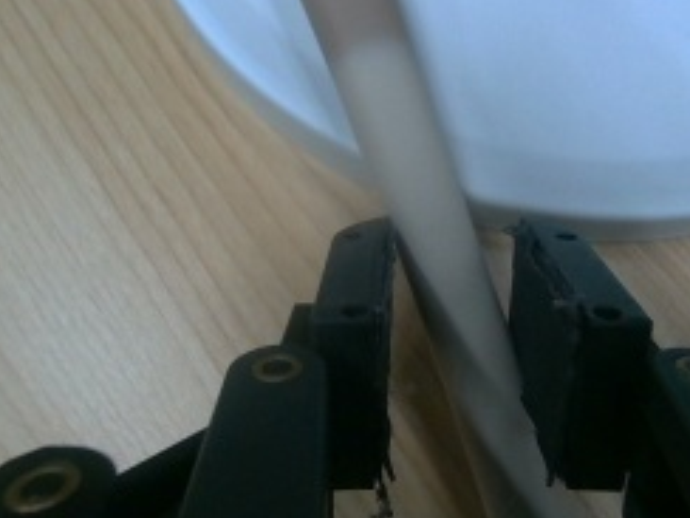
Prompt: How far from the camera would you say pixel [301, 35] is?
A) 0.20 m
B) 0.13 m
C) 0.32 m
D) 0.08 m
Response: B

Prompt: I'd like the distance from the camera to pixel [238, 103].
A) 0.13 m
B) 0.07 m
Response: A

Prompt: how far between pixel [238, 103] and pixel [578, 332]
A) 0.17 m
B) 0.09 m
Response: B

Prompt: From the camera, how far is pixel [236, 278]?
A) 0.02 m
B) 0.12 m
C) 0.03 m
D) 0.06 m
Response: B

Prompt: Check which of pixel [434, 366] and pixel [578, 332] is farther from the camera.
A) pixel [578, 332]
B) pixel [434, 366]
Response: B

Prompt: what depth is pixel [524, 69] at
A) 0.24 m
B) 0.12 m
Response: B

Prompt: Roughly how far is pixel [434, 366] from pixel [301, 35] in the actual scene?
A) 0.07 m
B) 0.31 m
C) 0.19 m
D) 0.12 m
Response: A

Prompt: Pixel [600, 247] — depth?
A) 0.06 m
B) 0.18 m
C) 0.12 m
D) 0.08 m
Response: C

